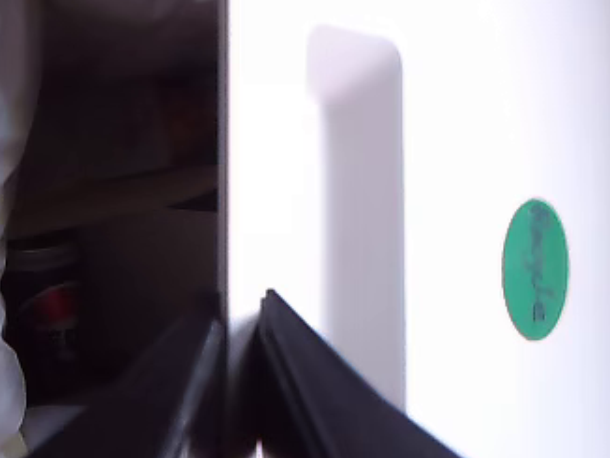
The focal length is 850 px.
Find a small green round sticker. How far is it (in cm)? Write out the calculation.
Location: (536, 260)
Edges: (535, 199), (535, 339)
Apparent size = 339 - 199 = 140 px
Actual size ~ 3.4 cm
Distance from the camera = focal length * actual size / apparent size = 850 * 3.4 / 140 = 20.6 cm
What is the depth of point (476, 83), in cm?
19.1
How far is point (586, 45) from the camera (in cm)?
22.4
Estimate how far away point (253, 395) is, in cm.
11.5
